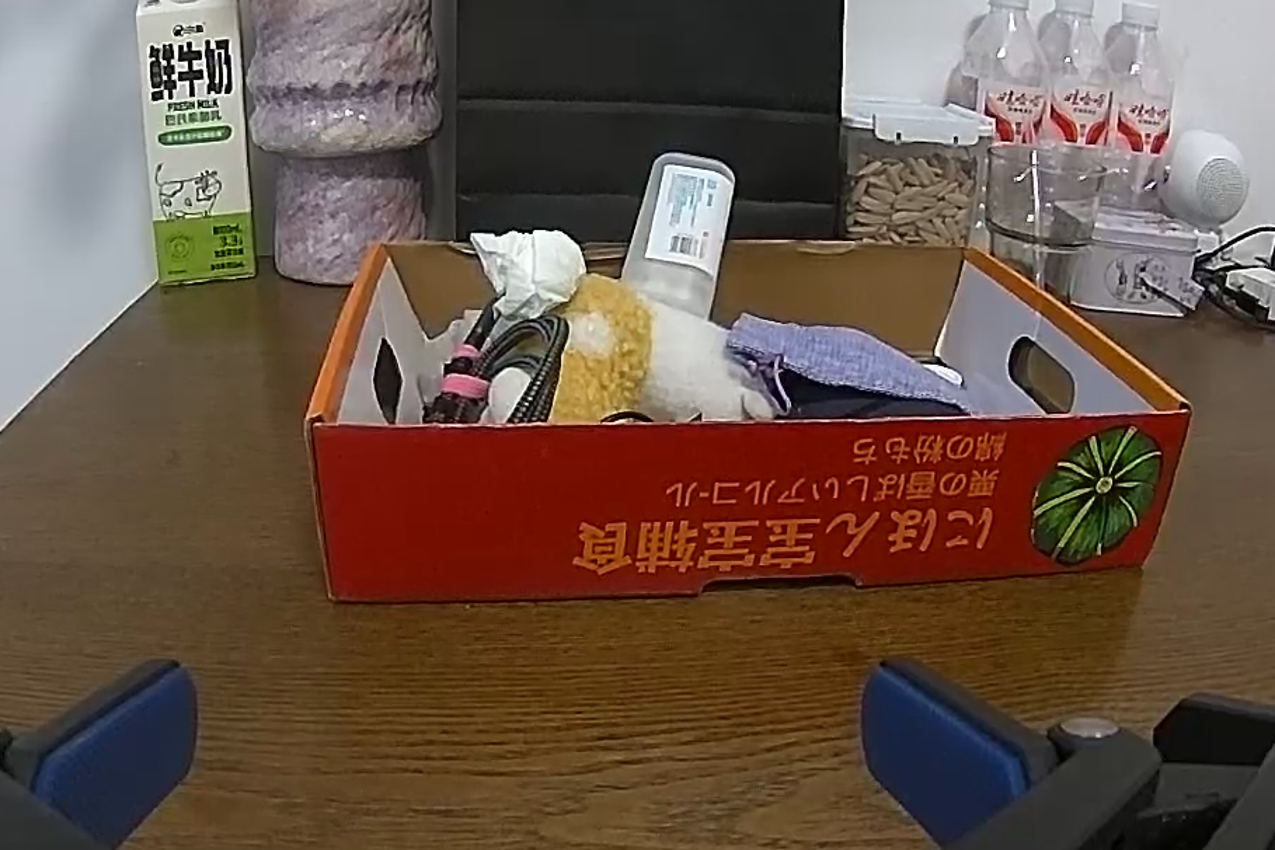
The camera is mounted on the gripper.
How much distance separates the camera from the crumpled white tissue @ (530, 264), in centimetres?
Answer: Roughly 41.8 centimetres from the viewpoint.
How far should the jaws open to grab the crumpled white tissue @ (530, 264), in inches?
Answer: It measures about 1.5 inches.
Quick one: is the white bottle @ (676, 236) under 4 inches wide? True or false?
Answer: True.
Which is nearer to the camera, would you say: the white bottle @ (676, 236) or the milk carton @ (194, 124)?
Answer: Should be the white bottle.
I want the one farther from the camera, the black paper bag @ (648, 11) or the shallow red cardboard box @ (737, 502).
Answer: The more distant is the black paper bag.
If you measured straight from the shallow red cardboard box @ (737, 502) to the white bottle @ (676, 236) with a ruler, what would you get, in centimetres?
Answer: About 16.4 centimetres apart.
